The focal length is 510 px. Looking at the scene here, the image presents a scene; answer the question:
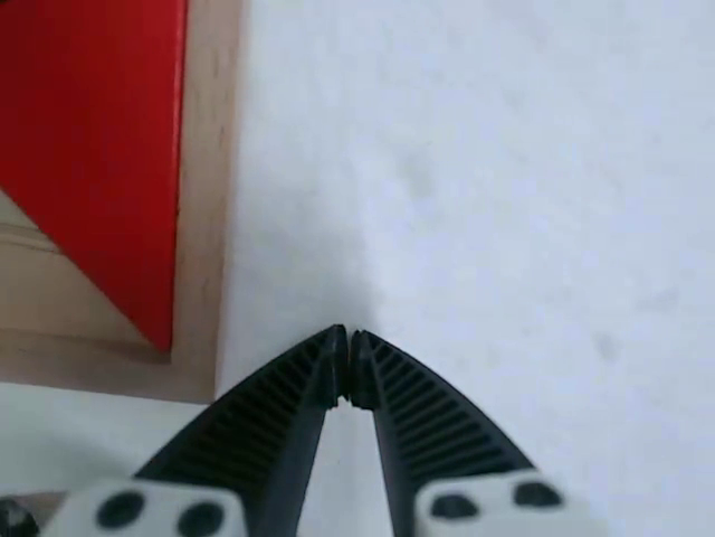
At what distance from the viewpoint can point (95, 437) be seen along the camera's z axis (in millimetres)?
139

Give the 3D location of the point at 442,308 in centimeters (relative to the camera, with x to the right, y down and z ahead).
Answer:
(2.3, 1.2, 12.7)

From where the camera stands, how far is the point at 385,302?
12.6 centimetres

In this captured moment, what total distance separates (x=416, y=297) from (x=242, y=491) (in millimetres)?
63

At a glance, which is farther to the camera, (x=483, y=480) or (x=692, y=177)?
(x=692, y=177)

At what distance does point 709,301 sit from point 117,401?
0.154 meters

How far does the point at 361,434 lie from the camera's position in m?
0.142

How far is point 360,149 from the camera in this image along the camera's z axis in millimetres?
112

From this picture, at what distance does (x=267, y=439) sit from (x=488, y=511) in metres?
0.039

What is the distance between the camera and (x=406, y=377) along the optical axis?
10.5 centimetres

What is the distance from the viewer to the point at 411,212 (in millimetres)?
116

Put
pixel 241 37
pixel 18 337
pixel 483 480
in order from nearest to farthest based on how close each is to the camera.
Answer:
pixel 483 480 → pixel 241 37 → pixel 18 337

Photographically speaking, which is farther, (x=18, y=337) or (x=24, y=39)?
(x=18, y=337)

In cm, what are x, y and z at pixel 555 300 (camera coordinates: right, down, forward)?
(5.1, 1.0, 12.6)

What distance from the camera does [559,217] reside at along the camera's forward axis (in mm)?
118

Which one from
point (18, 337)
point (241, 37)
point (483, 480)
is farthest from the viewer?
point (18, 337)

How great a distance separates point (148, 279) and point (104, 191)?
0.82 inches

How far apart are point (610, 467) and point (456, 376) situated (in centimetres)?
5.8

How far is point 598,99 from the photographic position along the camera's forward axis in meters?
0.108

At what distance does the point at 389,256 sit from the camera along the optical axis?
0.121 meters

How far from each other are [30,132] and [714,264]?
0.156m

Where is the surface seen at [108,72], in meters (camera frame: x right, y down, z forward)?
(-0.046, -0.036, 0.097)

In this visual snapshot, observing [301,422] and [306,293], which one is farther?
[306,293]
